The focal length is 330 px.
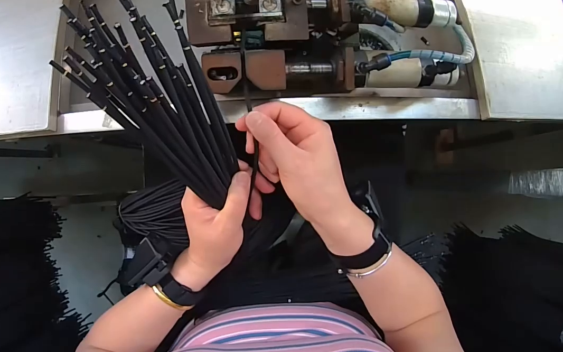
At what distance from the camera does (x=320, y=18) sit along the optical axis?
294 millimetres

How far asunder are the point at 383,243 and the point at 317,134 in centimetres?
12.9

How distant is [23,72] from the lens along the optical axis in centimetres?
28.5

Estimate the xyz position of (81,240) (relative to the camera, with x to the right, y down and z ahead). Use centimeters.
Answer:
(-69.0, 24.0, 96.9)

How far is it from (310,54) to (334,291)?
337 millimetres

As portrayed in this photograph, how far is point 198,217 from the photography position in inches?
11.78

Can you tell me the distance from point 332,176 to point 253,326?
205 millimetres

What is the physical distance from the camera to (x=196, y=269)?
326mm

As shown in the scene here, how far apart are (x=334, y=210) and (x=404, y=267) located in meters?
0.119

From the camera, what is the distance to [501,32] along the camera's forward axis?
0.334 m

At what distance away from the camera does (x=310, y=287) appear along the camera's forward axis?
0.477 meters

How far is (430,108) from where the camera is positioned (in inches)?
13.37

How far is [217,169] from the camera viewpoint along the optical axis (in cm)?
27.1

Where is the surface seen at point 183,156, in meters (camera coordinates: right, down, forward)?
(-0.075, -0.015, 0.241)

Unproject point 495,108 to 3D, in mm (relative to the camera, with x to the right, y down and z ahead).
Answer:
(267, -74, 328)

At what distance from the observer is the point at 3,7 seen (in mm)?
282
